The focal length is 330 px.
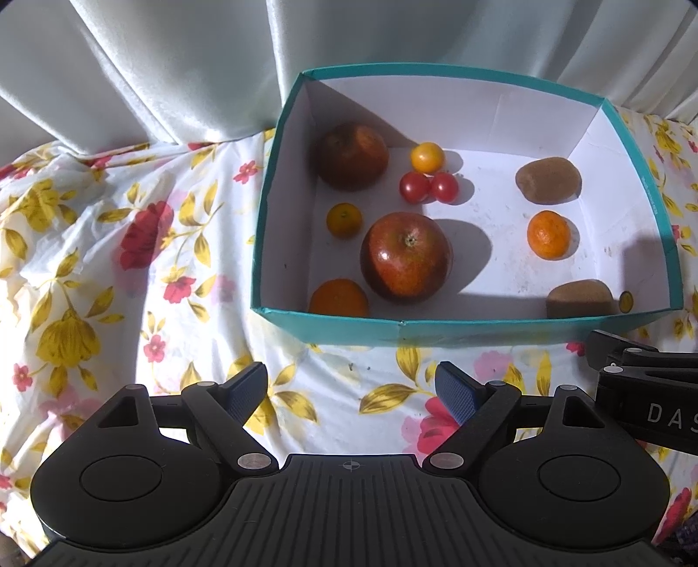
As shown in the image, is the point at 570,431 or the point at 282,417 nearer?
the point at 570,431

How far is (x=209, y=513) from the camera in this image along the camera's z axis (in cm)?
4.4

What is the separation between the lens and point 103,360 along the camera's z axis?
0.269 m

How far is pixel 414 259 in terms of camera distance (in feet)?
0.727

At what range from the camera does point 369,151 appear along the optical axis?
263 mm

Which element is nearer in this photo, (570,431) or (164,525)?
(164,525)

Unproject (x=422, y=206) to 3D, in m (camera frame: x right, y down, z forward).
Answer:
(0.069, -0.076, 0.293)

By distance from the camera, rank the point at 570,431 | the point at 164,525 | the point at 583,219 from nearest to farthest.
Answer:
the point at 164,525
the point at 570,431
the point at 583,219

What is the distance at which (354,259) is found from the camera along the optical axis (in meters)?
0.285

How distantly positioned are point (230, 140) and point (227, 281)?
0.186 m

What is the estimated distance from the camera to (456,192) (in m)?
0.278

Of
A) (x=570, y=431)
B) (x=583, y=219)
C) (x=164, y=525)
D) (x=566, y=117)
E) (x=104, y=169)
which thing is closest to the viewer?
(x=164, y=525)

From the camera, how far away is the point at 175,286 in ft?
0.989

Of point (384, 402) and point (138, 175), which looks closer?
point (384, 402)

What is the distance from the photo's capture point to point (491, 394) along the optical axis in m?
0.096

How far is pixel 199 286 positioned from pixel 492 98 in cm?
33.0

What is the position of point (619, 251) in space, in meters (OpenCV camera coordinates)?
(0.246, -0.033, 0.219)

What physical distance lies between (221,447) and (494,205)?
0.996 ft

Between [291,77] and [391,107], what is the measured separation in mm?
103

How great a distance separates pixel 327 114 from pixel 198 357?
0.842 feet

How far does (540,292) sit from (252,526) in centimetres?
28.9

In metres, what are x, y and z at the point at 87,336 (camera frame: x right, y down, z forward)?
(-0.275, 0.051, 0.258)

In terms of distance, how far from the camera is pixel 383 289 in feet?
0.787
